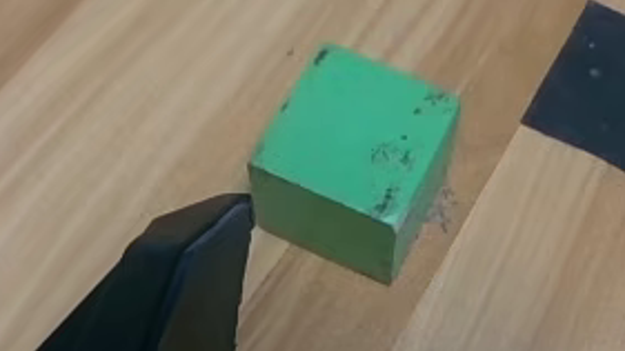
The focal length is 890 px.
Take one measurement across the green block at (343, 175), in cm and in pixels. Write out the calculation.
Physical size ≈ 5.2 cm
Opposite edges: (310, 252), (392, 68)
Size in the image = √((392 - 310)² + (252 - 68)²) = 201 px
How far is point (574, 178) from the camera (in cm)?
25.0
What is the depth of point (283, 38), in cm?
26.4
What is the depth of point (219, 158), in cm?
24.4
